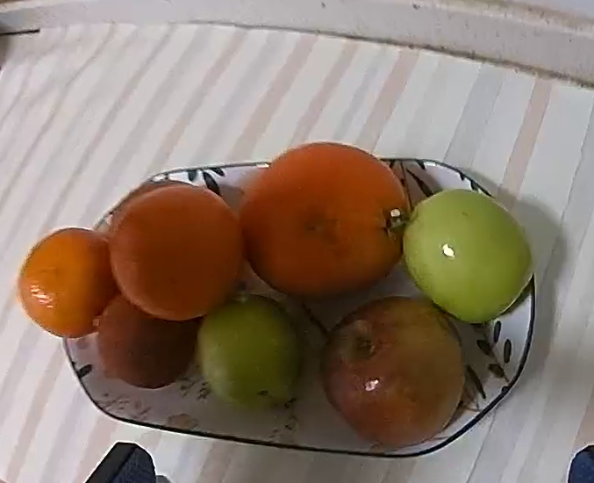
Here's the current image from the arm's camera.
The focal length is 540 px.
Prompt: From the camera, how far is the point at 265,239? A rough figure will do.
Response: 0.25 meters.

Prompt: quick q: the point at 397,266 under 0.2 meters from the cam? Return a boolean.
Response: False

